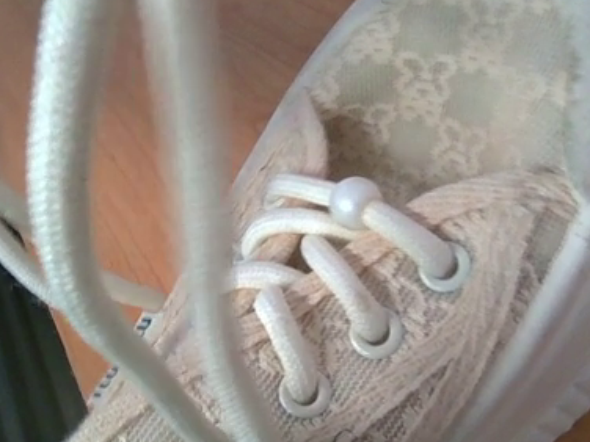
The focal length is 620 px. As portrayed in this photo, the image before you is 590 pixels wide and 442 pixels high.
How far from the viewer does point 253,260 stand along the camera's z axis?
0.123 meters

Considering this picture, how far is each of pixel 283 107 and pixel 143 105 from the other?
152 mm

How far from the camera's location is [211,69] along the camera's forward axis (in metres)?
0.264

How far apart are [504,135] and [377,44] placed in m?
0.038

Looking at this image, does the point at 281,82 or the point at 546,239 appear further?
the point at 281,82

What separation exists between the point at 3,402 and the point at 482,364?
24.8 cm

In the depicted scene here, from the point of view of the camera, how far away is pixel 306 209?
121mm

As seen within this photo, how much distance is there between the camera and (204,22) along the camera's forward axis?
0.923 ft

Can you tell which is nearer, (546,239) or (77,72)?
(77,72)

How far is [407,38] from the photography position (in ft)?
0.440

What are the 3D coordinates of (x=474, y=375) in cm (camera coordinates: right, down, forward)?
(2.9, 2.5, 9.9)

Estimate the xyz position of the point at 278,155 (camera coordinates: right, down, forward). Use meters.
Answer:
(-0.004, -0.015, 0.143)

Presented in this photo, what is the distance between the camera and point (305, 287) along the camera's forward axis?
0.110 metres

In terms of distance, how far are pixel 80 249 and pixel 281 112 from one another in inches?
3.89

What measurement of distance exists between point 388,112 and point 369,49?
0.015 metres

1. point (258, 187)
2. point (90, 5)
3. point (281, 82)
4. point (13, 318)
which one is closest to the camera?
point (90, 5)

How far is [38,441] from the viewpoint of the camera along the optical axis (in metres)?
0.246

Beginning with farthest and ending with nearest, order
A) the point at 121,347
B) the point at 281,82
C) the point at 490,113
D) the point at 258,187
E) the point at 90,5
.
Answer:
the point at 281,82
the point at 258,187
the point at 490,113
the point at 121,347
the point at 90,5

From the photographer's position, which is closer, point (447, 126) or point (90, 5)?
point (90, 5)

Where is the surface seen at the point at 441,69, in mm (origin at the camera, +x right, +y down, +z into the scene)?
(31, -32, 132)

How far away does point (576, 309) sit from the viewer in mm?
101

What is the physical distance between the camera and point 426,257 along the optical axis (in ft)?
0.340

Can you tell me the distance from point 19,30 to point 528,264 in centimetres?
42.6
